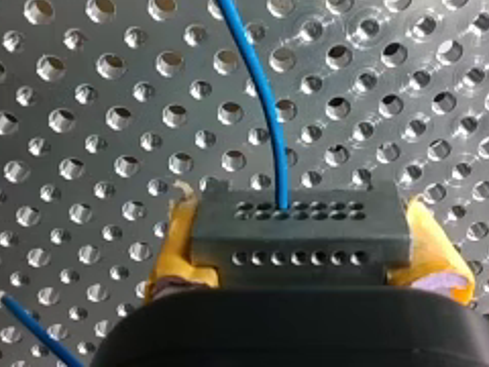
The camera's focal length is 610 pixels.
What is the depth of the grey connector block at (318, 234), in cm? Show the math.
Physical size ≈ 4.1 cm
Edge pixels: (192, 234), (408, 234)
Apparent size = 408 - 192 = 216 px
Depth = focal length × physical size / apparent size = 610 × 4.1 / 216 = 11.6 cm
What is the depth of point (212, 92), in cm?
22.2
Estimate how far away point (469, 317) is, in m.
0.082
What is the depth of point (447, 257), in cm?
11.8
